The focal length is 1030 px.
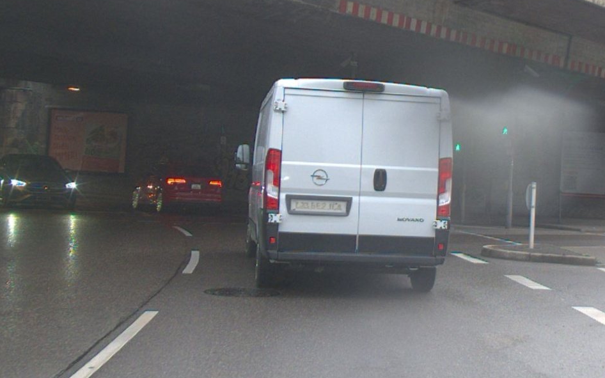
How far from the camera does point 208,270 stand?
1298 centimetres

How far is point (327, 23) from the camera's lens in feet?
72.7

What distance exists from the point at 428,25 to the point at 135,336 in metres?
15.2

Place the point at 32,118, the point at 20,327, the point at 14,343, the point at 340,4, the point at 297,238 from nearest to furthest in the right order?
1. the point at 14,343
2. the point at 20,327
3. the point at 297,238
4. the point at 340,4
5. the point at 32,118

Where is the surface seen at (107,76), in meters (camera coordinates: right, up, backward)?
(-7.16, 3.98, -39.06)

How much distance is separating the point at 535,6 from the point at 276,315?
15492 millimetres

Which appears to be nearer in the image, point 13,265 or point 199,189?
point 13,265

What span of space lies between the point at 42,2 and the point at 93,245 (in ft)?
29.5

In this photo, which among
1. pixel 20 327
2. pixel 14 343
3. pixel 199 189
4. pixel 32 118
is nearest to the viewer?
pixel 14 343

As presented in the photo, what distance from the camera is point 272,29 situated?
23975mm

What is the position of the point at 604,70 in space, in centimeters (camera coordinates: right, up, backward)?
(828, 309, -2767)

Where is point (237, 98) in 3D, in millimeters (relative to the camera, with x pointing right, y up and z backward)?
(-2814, 3784, -45494)

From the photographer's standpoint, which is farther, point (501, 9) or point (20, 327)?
point (501, 9)

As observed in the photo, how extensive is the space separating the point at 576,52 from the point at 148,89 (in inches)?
897

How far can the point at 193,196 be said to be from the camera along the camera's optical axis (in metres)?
28.6

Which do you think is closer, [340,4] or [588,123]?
[340,4]

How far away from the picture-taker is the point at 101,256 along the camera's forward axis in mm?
14425

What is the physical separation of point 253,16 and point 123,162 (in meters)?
26.3

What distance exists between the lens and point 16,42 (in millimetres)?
32606

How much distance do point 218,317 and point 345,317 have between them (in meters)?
1.15

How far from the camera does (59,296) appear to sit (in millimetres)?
10532

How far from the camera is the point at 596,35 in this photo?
2645cm

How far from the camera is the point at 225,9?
2147 centimetres
